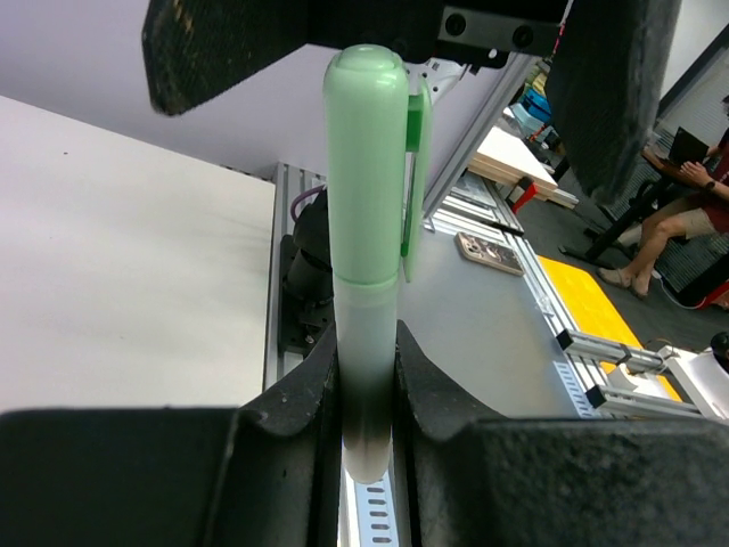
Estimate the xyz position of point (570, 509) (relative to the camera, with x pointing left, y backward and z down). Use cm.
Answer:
(-1.4, -3.0, 1.6)

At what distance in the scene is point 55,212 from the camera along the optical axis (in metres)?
0.50

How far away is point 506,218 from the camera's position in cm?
106.7

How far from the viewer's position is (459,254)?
0.84 metres

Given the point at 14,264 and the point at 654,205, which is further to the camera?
the point at 654,205

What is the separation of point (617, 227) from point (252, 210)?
11.138 ft

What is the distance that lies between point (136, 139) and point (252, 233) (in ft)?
0.94

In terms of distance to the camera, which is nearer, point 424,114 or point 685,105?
point 424,114

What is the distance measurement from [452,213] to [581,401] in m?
0.45

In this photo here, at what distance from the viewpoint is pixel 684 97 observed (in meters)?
3.92

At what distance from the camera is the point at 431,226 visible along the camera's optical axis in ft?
2.85

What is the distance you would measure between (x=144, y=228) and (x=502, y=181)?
860mm

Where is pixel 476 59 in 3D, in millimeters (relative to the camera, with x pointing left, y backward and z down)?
(-33, -140, -68)

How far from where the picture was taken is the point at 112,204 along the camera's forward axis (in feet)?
1.79

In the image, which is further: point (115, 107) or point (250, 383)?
point (115, 107)

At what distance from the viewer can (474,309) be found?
73.2 cm

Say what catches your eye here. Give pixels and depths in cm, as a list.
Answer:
- pale mint green pen (365, 343): 10.3 cm
- mint cap (367, 160): 7.7 cm

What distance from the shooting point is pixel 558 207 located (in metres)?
3.96
